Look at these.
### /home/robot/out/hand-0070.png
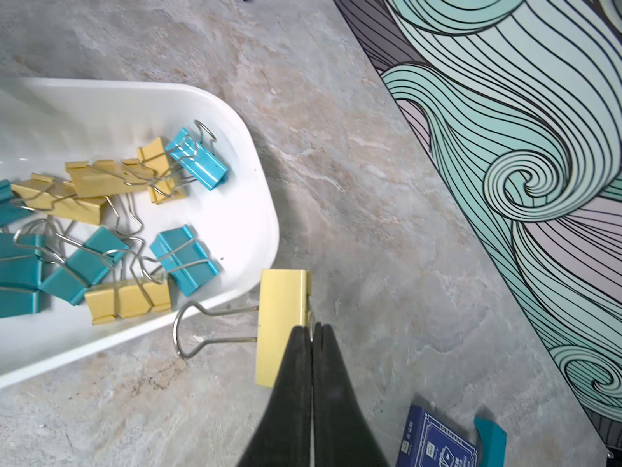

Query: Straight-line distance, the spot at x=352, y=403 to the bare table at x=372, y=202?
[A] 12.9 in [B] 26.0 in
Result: [A] 12.9 in
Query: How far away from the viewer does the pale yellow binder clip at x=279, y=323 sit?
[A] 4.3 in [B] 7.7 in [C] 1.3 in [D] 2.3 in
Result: [A] 4.3 in
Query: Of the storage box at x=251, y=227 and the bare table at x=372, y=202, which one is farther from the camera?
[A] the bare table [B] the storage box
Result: [A] the bare table
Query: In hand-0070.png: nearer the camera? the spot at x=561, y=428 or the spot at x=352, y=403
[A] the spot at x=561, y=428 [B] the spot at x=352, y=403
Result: [B] the spot at x=352, y=403
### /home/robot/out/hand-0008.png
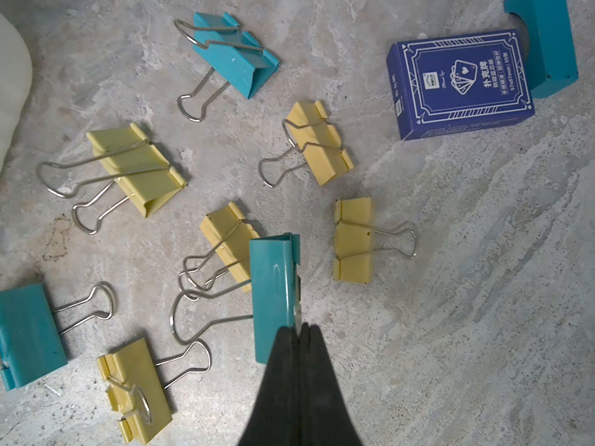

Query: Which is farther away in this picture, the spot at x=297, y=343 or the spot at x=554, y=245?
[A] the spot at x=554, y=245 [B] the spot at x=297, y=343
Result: [A] the spot at x=554, y=245
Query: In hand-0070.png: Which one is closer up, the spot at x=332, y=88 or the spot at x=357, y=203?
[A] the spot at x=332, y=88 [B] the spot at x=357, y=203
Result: [B] the spot at x=357, y=203
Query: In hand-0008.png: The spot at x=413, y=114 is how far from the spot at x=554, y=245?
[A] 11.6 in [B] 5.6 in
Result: [B] 5.6 in
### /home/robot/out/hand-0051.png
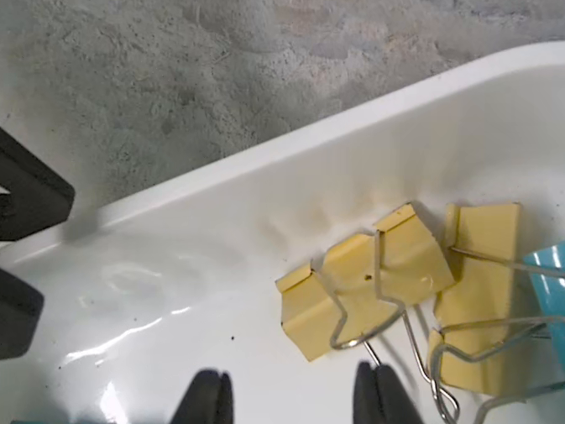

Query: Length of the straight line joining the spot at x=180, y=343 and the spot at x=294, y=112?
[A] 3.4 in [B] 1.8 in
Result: [A] 3.4 in
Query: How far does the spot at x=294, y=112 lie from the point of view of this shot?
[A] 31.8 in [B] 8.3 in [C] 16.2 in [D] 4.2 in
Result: [B] 8.3 in
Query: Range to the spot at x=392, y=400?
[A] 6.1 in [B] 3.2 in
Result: [B] 3.2 in
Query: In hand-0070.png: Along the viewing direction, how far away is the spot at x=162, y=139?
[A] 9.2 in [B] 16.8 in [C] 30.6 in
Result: [A] 9.2 in
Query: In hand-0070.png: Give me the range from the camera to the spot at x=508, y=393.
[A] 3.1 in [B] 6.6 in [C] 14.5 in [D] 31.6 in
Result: [C] 14.5 in
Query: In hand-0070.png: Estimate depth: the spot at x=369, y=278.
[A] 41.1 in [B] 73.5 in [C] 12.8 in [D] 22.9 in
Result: [C] 12.8 in
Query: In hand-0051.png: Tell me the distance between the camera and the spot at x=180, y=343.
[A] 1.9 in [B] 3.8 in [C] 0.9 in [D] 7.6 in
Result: [D] 7.6 in
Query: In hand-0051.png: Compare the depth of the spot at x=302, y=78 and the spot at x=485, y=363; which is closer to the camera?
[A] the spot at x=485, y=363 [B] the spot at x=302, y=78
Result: [A] the spot at x=485, y=363
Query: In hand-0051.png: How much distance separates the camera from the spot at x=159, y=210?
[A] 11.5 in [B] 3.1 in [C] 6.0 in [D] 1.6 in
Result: [C] 6.0 in
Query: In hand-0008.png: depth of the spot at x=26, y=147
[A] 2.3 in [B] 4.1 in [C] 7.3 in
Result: [C] 7.3 in
